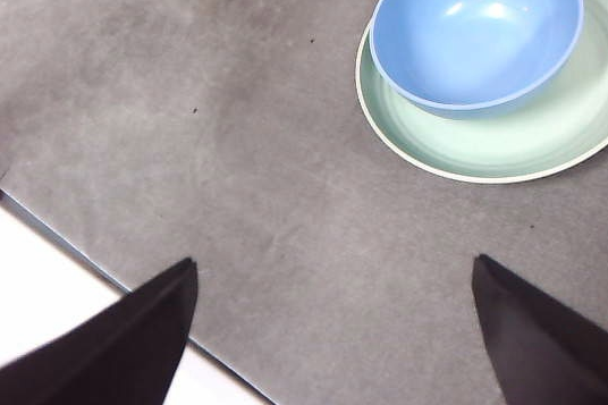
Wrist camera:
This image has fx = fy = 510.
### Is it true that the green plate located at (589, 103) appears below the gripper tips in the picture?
no

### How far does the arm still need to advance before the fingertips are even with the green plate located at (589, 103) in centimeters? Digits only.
22.8

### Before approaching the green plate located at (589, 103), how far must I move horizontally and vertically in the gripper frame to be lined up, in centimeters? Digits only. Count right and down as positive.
[+17.0, +2.3]

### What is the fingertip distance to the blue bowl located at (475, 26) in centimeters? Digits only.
32.5

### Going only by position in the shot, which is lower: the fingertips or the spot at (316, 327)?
the spot at (316, 327)

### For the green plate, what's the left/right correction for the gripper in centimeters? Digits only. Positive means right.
+17.0

